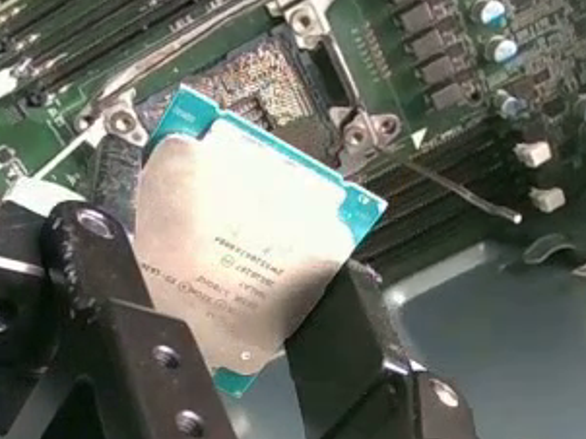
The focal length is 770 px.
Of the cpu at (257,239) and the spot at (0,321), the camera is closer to the spot at (0,321).
